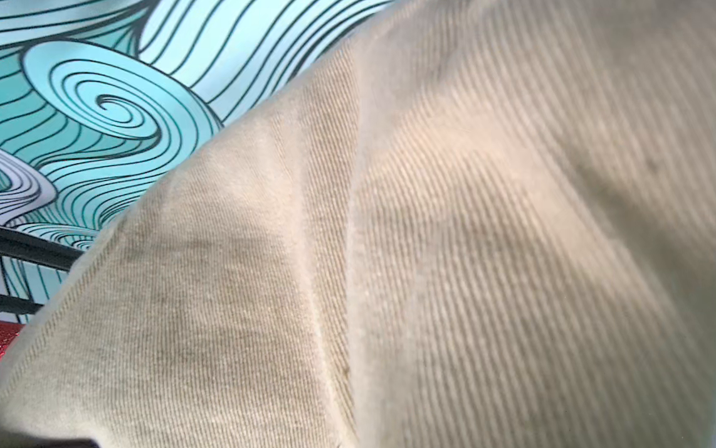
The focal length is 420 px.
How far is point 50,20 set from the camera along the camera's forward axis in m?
0.346

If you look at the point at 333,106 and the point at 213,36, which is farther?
the point at 213,36

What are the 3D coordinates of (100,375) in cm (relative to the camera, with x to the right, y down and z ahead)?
(-9.1, 5.2, 16.8)

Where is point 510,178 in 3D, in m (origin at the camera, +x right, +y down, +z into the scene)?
(0.026, -0.007, 0.067)

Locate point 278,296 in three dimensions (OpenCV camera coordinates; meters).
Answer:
(-0.026, 0.024, 0.152)

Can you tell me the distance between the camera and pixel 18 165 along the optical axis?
1.771 ft

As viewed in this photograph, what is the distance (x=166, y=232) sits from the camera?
0.601 ft

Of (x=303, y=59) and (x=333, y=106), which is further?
(x=303, y=59)

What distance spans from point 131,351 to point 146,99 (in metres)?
0.296

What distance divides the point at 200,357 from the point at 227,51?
0.254m

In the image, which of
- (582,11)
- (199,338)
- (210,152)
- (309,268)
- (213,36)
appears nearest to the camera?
(582,11)

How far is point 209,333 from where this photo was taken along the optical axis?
0.518 ft

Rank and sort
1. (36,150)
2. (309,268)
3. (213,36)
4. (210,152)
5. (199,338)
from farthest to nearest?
(36,150) → (213,36) → (210,152) → (199,338) → (309,268)

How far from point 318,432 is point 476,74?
0.355 feet

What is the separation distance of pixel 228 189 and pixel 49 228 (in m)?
0.635

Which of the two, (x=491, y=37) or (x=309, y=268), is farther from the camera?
(x=309, y=268)

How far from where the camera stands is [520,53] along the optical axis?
6.9 centimetres

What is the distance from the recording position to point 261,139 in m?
0.165

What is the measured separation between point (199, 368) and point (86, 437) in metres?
0.050

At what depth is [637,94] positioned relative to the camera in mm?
60

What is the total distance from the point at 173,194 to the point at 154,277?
32mm

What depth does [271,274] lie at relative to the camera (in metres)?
0.155

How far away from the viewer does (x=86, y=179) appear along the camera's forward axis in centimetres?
54.8
